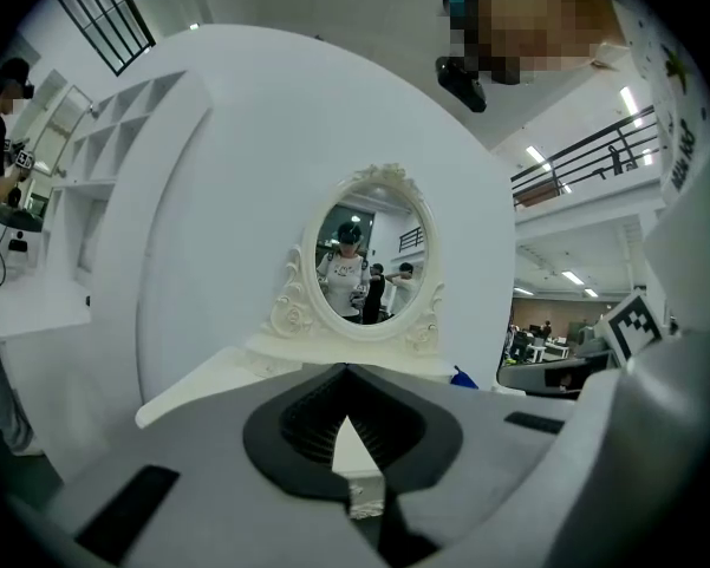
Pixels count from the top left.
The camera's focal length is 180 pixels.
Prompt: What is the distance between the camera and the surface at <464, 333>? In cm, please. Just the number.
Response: 77.4

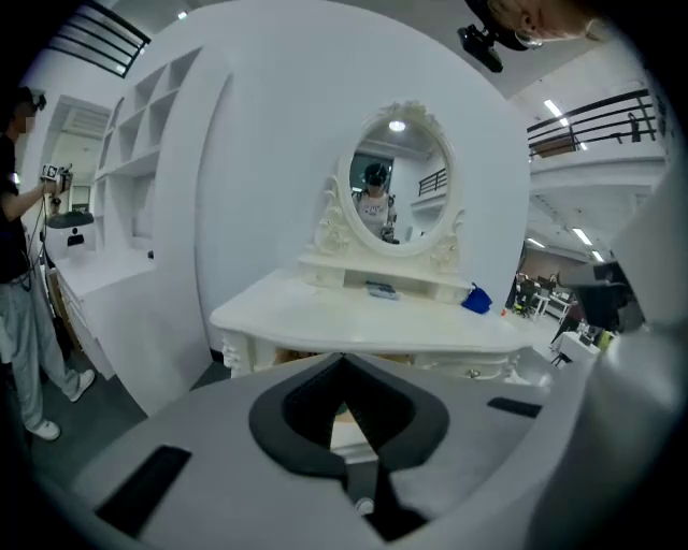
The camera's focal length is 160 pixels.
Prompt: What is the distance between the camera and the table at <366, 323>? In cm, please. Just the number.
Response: 39.9

